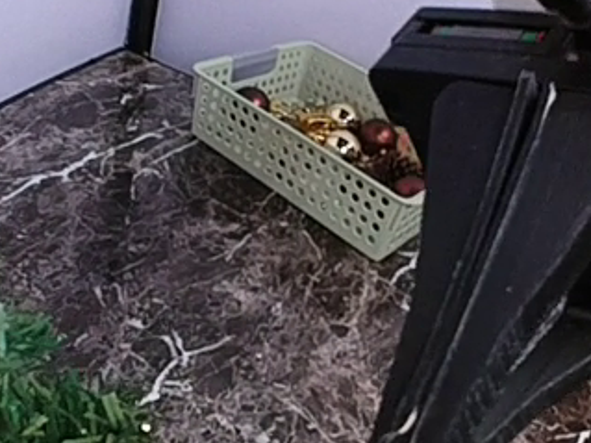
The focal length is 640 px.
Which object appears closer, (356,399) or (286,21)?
(356,399)

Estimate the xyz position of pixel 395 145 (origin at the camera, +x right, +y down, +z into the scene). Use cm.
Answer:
(11.8, -9.0, 74.4)

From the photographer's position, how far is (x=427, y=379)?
107 mm

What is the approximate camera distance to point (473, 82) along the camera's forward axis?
0.123 m

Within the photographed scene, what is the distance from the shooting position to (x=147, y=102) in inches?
29.72

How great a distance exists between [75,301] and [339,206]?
0.872ft

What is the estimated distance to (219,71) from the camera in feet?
2.303

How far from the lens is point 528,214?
4.14 inches

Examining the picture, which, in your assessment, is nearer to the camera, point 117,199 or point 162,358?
point 162,358

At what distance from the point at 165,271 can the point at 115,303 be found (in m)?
0.058

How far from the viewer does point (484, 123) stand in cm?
11.8

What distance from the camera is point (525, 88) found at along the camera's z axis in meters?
0.112

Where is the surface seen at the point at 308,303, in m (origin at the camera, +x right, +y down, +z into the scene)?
(0.011, 0.070, 0.548)

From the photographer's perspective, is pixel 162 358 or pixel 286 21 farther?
pixel 286 21

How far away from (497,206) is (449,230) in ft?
0.033

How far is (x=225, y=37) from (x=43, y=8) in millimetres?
265

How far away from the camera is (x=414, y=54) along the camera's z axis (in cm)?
13.9

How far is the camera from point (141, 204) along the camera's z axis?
23.65 inches

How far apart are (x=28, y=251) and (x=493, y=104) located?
484mm

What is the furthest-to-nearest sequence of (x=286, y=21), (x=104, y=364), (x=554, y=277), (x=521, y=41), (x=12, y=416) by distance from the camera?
(x=286, y=21) > (x=104, y=364) > (x=12, y=416) > (x=521, y=41) > (x=554, y=277)

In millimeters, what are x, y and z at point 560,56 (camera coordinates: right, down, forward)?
(52, -34, 117)

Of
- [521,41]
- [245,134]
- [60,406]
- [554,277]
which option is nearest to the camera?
[554,277]

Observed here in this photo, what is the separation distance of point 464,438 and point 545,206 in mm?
43
